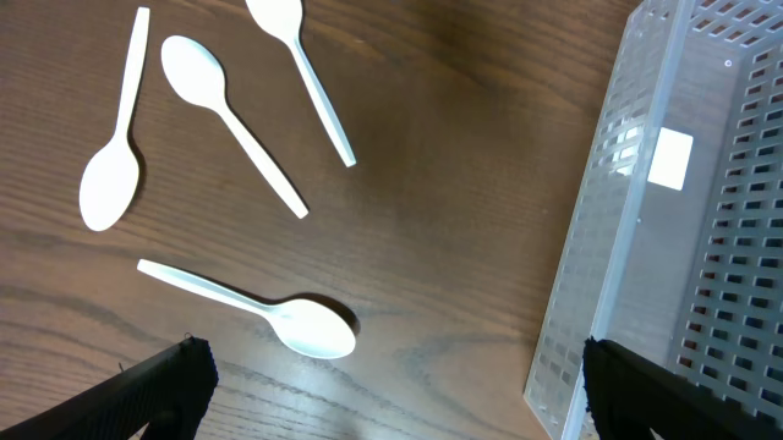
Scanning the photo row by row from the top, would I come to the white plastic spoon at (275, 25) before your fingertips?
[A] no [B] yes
[B] yes

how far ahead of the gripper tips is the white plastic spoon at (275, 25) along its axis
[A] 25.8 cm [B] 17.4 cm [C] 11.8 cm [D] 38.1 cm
[A] 25.8 cm

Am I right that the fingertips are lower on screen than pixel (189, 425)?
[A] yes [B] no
[B] no

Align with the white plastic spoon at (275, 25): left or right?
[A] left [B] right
[A] left

